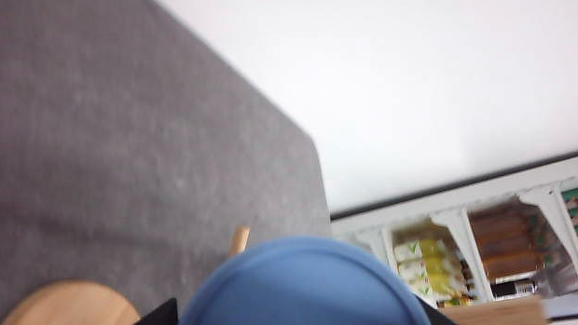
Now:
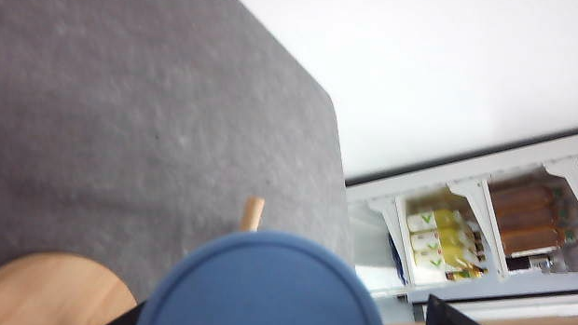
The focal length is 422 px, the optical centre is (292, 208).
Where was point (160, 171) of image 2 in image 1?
[161, 211]
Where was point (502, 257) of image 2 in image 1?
[486, 283]
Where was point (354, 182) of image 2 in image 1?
[339, 216]
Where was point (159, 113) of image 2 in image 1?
[159, 161]
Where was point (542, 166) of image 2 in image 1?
[515, 195]
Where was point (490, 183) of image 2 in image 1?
[470, 213]
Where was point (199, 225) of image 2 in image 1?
[196, 257]
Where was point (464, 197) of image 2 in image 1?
[446, 227]
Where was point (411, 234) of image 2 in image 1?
[398, 263]
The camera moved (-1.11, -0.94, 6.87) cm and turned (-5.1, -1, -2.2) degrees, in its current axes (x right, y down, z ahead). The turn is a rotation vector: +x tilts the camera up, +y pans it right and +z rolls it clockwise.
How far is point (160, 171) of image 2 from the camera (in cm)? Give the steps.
In image 1: (161, 211)
Lens distortion: small
Corrected for the turn = (161, 211) rotated by (5.1, 1, 2.2) degrees = (169, 169)
Disparity in x = 169 - 160 = 9 px, too small to triangulate
Depth by eye ≈ 43.3 cm
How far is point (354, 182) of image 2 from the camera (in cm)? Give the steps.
In image 1: (339, 216)
Lens distortion: small
Corrected for the turn = (339, 216) rotated by (5.1, 1, 2.2) degrees = (347, 180)
Disparity in x = 347 - 354 = -7 px, too small to triangulate
Depth by eye ≈ 180.3 cm
